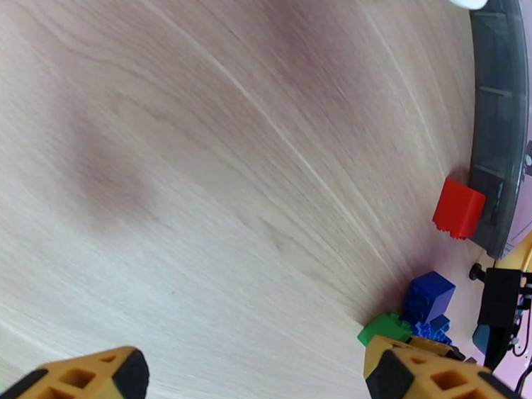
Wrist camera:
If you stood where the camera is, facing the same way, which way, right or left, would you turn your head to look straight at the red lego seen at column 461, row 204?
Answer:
right
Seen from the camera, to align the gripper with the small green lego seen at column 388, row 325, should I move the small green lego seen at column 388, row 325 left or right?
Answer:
left
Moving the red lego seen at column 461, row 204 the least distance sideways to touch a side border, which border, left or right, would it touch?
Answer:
right
